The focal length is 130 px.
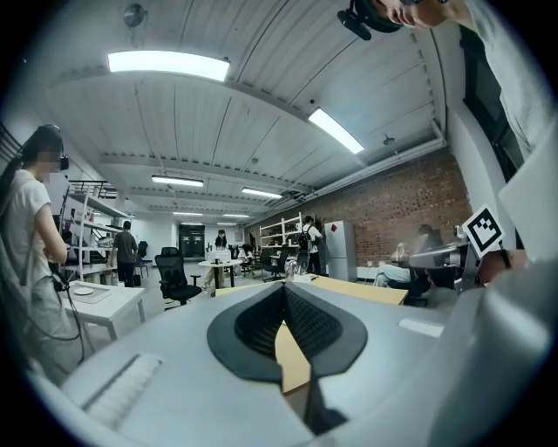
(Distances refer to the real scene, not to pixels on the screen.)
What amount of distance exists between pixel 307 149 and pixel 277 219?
3494 mm

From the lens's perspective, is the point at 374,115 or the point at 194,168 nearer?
the point at 374,115

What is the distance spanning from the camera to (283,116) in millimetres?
1394

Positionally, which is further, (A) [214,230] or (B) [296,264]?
(A) [214,230]

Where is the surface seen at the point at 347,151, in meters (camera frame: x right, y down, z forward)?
(1.248, -1.260, 2.129)

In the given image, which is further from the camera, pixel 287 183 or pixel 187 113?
pixel 287 183

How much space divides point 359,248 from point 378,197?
1282 millimetres

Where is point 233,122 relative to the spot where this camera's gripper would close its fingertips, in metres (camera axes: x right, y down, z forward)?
(-0.704, -1.480, 1.511)

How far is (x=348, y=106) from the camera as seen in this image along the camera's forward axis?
54.17 inches

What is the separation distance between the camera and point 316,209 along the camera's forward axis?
410.9 cm

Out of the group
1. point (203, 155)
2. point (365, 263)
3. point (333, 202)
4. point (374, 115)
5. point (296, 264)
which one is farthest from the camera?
point (333, 202)

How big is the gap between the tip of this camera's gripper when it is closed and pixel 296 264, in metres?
1.086

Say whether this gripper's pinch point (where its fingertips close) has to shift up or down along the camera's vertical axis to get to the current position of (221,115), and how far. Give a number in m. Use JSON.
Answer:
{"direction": "up", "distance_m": 1.499}

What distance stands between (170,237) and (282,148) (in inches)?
207.38

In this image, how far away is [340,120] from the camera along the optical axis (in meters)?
1.638

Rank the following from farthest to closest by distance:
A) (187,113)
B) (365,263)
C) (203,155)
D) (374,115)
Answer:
(365,263), (203,155), (374,115), (187,113)

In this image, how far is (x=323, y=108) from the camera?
145.2 cm

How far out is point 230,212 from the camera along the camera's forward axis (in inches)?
215.37

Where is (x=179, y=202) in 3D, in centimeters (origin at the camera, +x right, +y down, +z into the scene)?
(-377.8, -63.6, 417.2)

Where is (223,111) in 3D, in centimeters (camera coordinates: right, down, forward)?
(-77.0, -146.5, 140.0)

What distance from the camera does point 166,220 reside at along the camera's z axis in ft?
14.058

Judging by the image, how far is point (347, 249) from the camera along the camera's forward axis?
8.750ft

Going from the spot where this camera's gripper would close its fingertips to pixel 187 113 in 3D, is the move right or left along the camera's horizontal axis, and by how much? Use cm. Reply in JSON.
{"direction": "left", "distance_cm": 127.3}

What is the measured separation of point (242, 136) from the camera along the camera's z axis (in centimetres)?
192.1

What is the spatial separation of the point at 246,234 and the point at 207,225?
5.823ft

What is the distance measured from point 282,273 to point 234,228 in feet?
10.156

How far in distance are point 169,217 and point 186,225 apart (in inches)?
29.86
